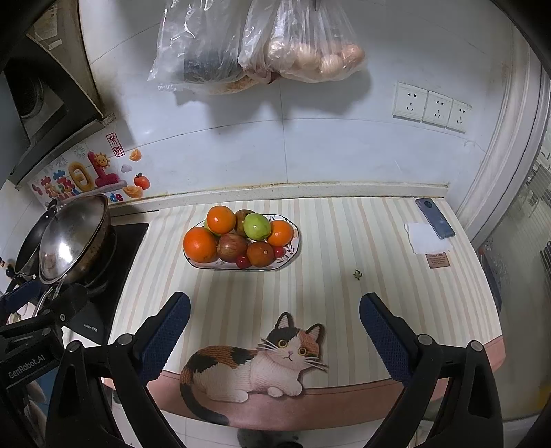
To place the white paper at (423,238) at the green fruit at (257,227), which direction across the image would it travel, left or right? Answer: left
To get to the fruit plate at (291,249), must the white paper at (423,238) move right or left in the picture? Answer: left
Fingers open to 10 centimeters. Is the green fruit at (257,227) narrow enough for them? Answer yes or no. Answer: yes
